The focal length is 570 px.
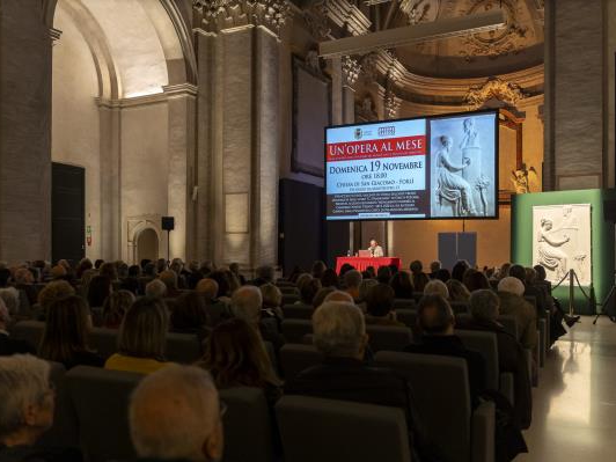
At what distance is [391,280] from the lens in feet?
18.7

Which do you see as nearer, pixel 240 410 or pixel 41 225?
pixel 240 410

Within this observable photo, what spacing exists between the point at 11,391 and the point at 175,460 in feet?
1.98

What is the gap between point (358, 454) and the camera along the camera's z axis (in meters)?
1.72

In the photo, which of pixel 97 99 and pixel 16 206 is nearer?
pixel 16 206

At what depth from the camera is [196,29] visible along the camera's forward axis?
13856 millimetres

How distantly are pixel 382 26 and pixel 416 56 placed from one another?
3.47m

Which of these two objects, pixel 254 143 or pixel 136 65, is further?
pixel 136 65

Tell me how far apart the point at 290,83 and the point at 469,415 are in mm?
12846

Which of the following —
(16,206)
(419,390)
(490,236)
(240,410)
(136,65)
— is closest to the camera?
(240,410)

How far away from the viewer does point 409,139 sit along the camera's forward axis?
1162 cm

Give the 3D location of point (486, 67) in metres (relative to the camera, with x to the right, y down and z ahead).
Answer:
(6.70, -6.12, 21.53)

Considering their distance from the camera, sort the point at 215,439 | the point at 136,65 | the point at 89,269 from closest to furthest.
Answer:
the point at 215,439 → the point at 89,269 → the point at 136,65

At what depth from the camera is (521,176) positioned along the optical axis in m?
20.6

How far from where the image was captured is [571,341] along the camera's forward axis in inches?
282

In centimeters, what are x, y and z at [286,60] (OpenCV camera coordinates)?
(-54, -429, 1438)

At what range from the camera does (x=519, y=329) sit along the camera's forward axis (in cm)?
471

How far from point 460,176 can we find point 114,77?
405 inches

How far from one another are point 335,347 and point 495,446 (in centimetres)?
113

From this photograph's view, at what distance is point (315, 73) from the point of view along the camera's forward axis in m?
15.5

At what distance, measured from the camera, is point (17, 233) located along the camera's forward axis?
32.4 feet

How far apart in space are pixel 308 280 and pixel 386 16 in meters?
16.0

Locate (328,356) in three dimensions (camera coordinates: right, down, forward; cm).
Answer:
(8, 48, 221)
